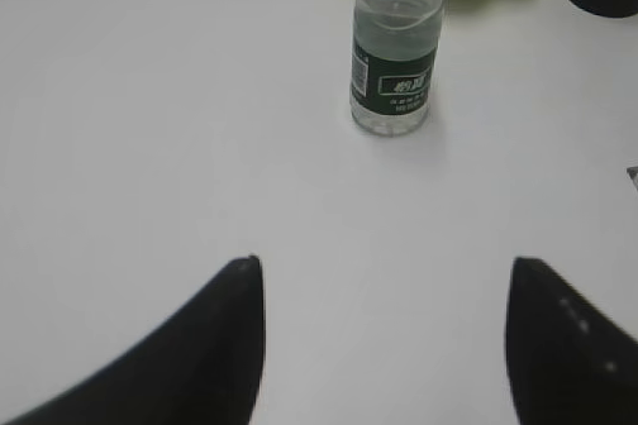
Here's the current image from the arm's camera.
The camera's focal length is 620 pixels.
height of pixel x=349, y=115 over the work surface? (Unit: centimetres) It's 0.0 cm up.
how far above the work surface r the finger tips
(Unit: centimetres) The tips are 23.3 cm up.
